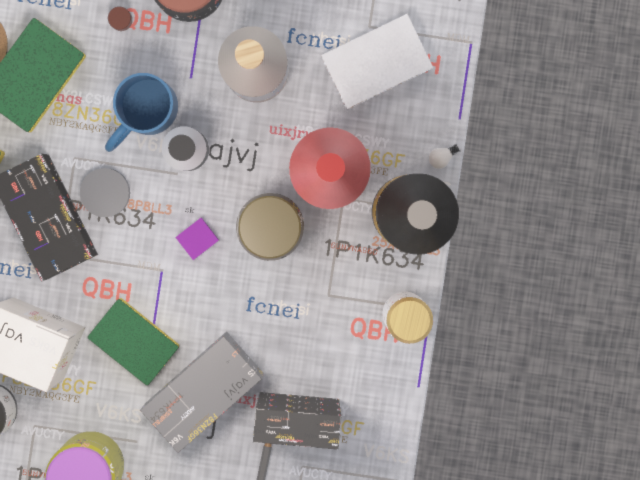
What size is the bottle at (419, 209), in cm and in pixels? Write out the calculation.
True size ≈ 8.7 cm
Edge pixels: (387, 241), (445, 184)
Apparent size = √((445 − 387)² + (241 − 184)²) = 81 px
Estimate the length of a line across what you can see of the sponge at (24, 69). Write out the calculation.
True size ≈ 7.6 cm
Edge pixels: (5, 56), (58, 94)
Apparent size = √((58 − 5)² + (94 − 56)²) = 65 px
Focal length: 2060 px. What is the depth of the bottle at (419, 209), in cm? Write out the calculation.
Distance = focal length × true size ÷ apparent size = 2060 × 8.7 ÷ 81 = 221.3 cm
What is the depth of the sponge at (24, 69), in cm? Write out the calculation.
Distance = focal length × true size ÷ apparent size = 2060 × 7.6 ÷ 65 = 240.9 cm
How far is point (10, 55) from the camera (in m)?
2.42
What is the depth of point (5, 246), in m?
2.45
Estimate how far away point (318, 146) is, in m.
2.18
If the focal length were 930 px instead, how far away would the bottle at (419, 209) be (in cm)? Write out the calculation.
Distance = focal length × true size ÷ apparent size = 930 × 8.7 ÷ 81 = 99.9 cm
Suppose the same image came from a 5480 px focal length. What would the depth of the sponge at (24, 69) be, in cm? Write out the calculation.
Distance = focal length × true size ÷ apparent size = 5480 × 7.6 ÷ 65 = 640.7 cm
